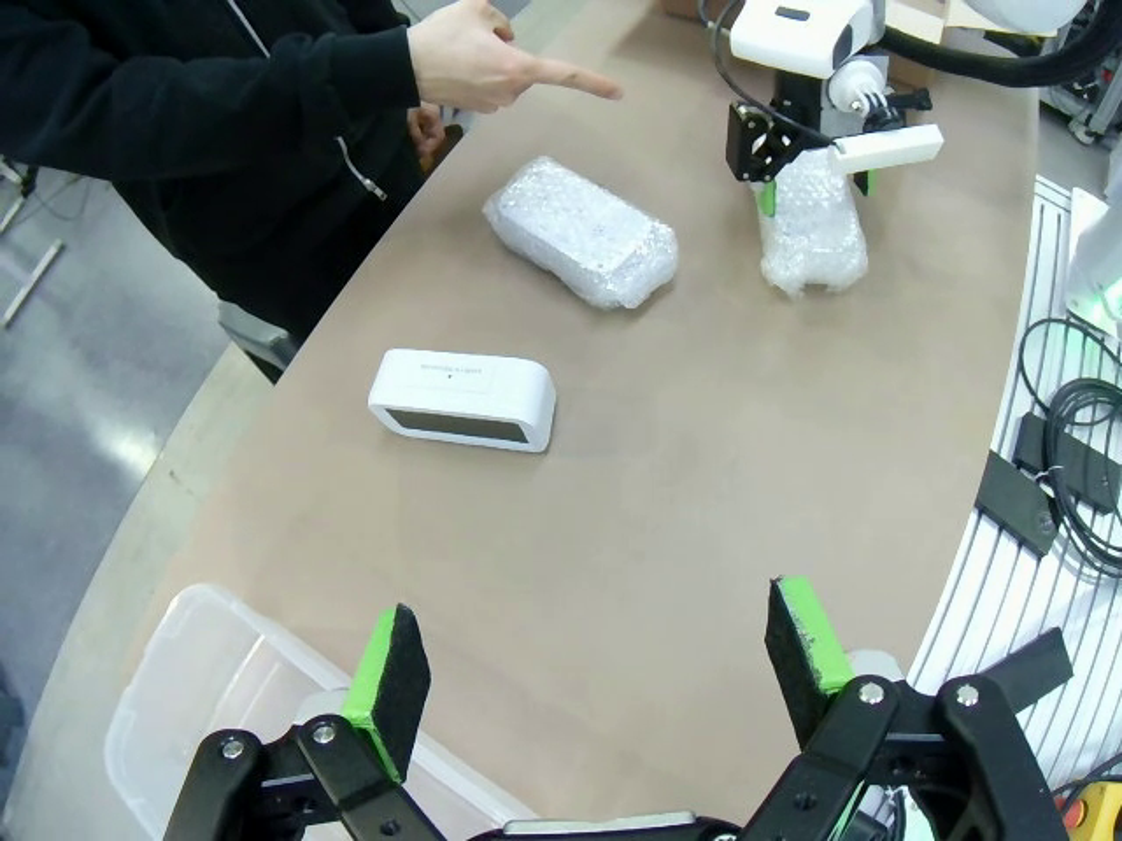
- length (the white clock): 0.139 m.
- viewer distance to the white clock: 0.451 m.
